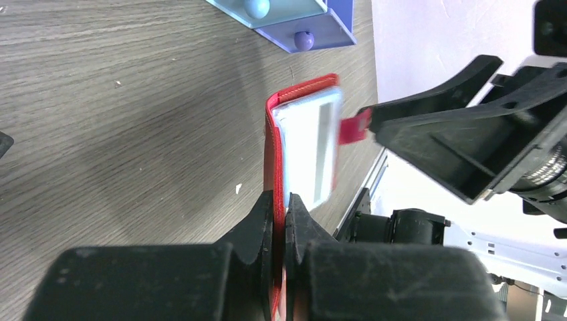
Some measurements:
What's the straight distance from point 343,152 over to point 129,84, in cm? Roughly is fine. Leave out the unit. 38
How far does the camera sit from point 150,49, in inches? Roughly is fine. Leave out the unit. 7
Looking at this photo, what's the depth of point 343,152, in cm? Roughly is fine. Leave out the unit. 49
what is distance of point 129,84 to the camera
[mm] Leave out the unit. 173
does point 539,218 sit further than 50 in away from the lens no
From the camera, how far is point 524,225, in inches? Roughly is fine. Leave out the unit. 26
